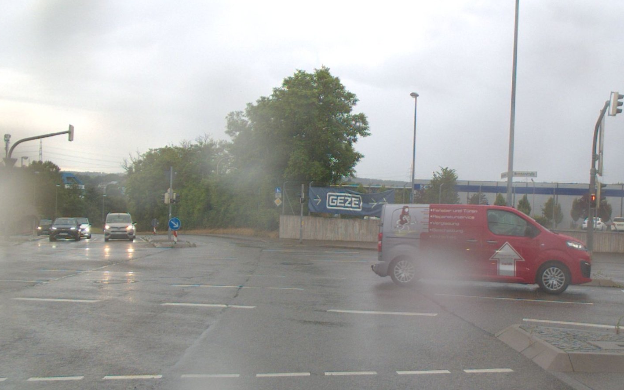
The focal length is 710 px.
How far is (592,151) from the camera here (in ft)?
101

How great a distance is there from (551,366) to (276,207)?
1823 inches

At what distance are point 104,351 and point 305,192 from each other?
1651 inches

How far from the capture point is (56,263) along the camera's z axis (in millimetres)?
23750

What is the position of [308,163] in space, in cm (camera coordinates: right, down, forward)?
(-26, -205, 4829)

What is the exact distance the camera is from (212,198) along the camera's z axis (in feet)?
262

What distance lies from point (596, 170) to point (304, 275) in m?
17.9

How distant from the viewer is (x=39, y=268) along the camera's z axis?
2122 centimetres

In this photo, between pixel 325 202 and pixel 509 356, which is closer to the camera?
pixel 509 356

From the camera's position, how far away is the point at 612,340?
809cm

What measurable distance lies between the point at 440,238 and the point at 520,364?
28.2 feet

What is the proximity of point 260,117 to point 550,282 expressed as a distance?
39.4 metres

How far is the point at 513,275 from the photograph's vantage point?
606 inches

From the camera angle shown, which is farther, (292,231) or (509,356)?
(292,231)

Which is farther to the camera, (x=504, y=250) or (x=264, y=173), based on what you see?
(x=264, y=173)

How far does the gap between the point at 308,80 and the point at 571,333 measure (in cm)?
4180

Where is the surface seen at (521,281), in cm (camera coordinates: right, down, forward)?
(458, 180, 1527)

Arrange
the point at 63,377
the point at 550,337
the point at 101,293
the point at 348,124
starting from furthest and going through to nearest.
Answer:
the point at 348,124 > the point at 101,293 > the point at 550,337 > the point at 63,377

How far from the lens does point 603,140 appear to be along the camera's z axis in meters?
30.6

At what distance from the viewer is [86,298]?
43.9 ft

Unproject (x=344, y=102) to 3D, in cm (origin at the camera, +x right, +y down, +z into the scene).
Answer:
(246, -667, 5389)

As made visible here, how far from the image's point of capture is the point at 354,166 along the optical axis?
4964 cm

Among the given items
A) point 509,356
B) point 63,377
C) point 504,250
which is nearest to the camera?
point 63,377
